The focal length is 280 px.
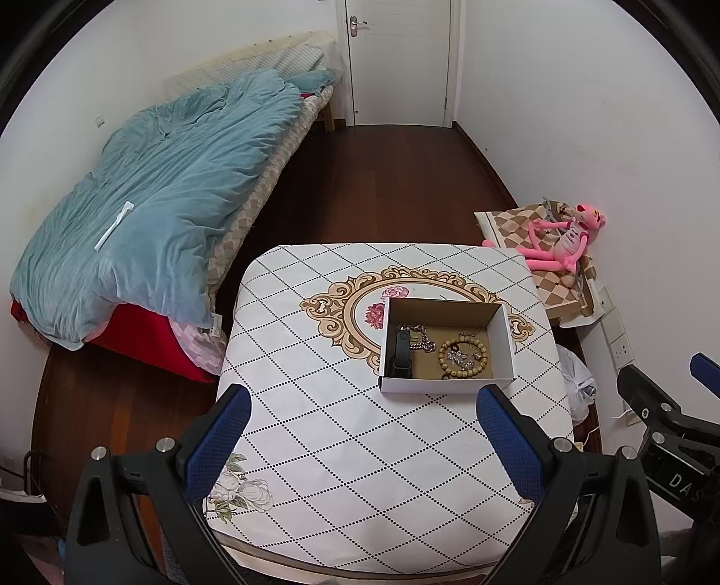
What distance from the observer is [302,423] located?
0.37m

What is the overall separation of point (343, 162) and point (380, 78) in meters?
0.94

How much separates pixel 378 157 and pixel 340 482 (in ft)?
6.05

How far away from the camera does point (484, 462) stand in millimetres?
317

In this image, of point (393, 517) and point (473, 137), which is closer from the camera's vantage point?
point (393, 517)

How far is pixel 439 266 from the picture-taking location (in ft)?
1.70

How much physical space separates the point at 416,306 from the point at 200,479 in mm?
370

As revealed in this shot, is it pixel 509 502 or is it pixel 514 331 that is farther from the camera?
pixel 514 331

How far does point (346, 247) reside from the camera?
0.56 meters

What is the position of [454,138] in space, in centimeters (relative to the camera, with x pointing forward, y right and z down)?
(189.8, 77.4, -138.9)

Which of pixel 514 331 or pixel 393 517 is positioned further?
pixel 514 331

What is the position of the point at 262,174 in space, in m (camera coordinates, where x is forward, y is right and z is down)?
(0.760, -0.312, -0.411)

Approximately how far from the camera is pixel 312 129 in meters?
2.04

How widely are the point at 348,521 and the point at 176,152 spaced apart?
122.6 centimetres

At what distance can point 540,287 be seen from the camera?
753mm

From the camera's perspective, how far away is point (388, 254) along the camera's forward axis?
0.54m

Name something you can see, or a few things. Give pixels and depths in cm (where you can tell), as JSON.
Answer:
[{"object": "closed door", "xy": [400, 62]}, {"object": "blue duvet", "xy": [149, 211], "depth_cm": 42.3}, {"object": "white diamond-pattern cloth", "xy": [341, 427], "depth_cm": 36.2}, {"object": "wooden bead bracelet", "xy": [463, 357]}, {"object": "silver chain", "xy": [423, 341]}, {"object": "black wristband", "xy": [402, 355], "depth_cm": 36.4}]

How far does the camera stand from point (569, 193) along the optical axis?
0.76 metres
